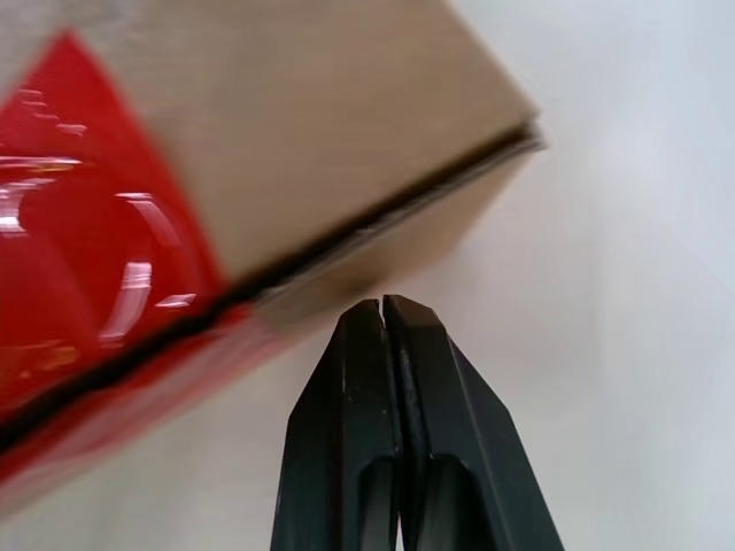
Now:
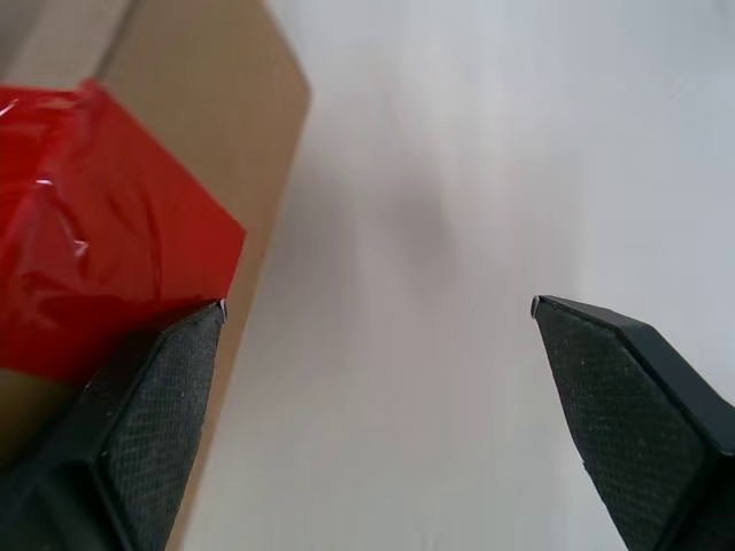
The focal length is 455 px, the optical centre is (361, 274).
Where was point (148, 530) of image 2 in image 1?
on the gripper
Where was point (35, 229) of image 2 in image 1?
moved
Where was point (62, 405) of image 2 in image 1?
on the gripper
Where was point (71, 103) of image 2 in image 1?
moved
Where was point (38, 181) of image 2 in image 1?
moved
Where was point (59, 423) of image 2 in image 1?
on the gripper
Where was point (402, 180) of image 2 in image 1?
hidden
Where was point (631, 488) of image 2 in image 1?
on the gripper
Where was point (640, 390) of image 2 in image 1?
on the gripper
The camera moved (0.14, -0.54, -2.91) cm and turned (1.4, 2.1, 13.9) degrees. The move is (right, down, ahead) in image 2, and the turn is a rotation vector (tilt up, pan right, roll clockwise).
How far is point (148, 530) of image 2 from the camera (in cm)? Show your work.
Match in image 1: it moves with the camera, so can't triangulate
Depth by eye: about 6.3 cm
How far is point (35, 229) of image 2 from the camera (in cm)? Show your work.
Match in image 1: it moved, so can't triangulate
Depth by eye: about 6.0 cm
